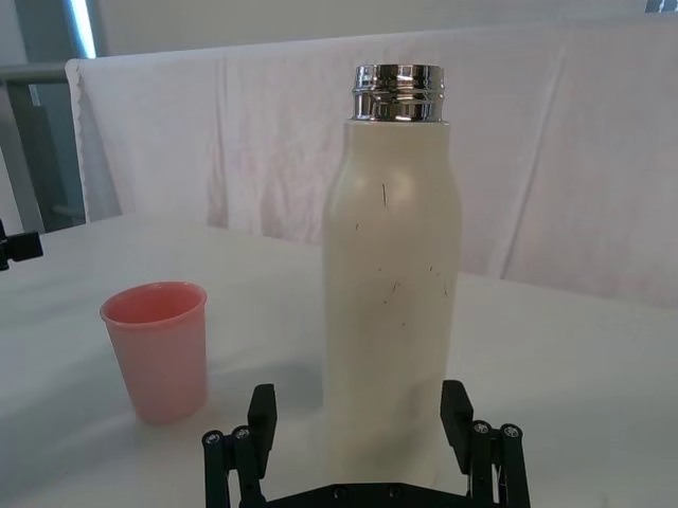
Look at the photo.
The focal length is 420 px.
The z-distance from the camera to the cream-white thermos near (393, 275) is 17.7 centimetres.
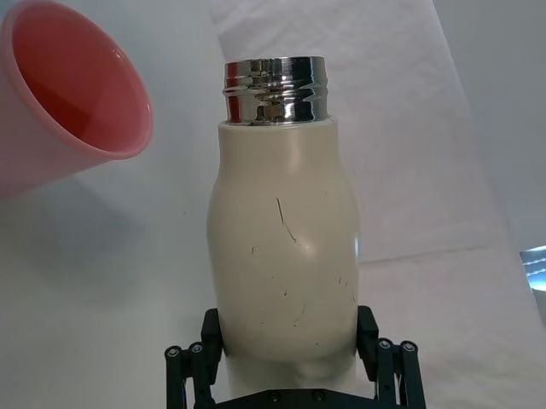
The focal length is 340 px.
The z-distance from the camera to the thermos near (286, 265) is 12.7 centimetres.
